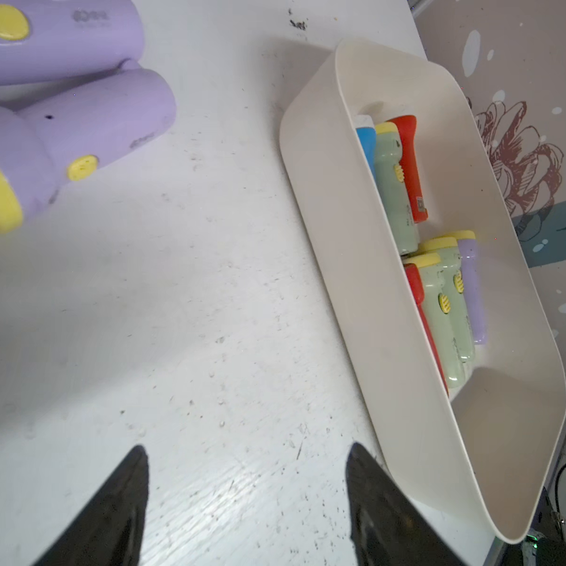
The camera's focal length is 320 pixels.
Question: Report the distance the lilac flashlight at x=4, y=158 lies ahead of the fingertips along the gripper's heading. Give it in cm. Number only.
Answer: 7.0

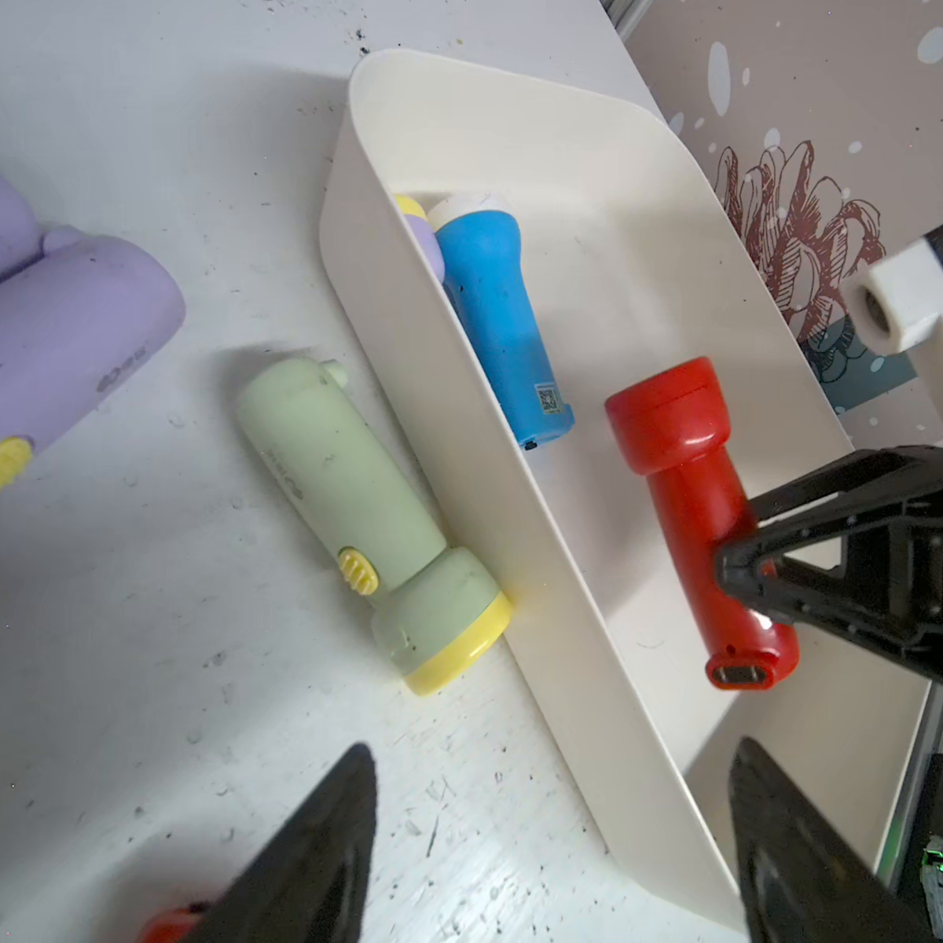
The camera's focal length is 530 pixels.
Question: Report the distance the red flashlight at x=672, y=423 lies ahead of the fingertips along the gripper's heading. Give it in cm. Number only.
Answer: 11.8

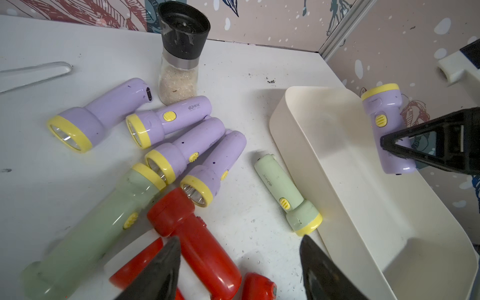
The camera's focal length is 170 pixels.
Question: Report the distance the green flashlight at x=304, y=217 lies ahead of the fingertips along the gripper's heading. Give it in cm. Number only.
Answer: 10.6

